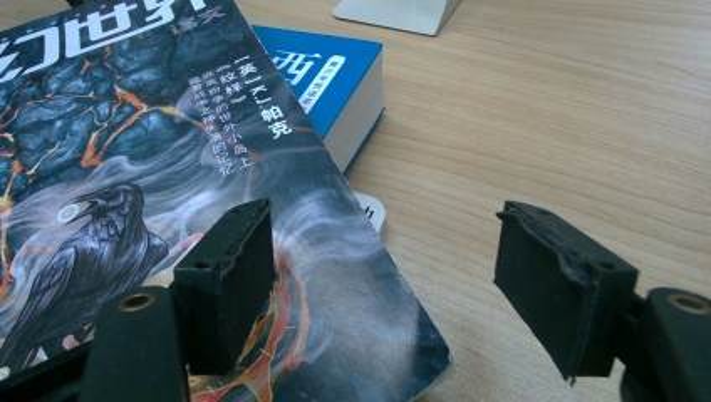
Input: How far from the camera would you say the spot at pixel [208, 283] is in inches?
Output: 2.5 in
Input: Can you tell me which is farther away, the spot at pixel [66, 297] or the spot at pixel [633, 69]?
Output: the spot at pixel [633, 69]
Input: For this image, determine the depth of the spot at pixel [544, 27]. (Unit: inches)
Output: 9.0 in
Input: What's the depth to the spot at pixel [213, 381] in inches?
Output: 3.1 in
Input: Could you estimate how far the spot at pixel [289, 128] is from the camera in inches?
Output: 4.9 in
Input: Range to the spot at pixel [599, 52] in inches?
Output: 8.3 in
